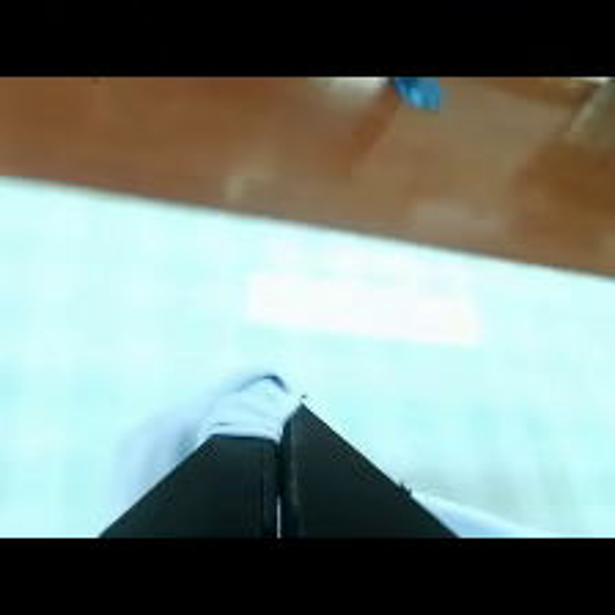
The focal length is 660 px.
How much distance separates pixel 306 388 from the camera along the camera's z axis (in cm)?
61.4

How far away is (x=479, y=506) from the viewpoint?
614mm

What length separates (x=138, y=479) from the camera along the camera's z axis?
51.3cm

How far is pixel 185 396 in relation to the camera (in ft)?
1.860

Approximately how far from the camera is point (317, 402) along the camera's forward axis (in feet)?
2.006

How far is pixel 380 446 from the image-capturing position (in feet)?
2.026

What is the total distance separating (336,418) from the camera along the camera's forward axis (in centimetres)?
60.9

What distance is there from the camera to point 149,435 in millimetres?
536
